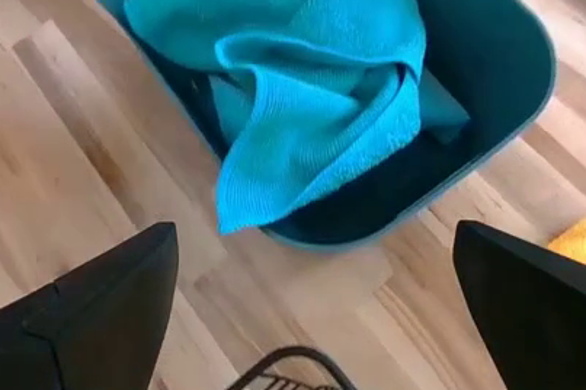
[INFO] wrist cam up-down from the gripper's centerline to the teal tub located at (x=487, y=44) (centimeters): up 2.1
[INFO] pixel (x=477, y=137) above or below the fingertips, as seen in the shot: above
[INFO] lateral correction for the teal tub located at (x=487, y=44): right
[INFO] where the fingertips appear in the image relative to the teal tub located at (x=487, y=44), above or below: below
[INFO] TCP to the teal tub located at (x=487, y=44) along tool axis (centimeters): 19.7
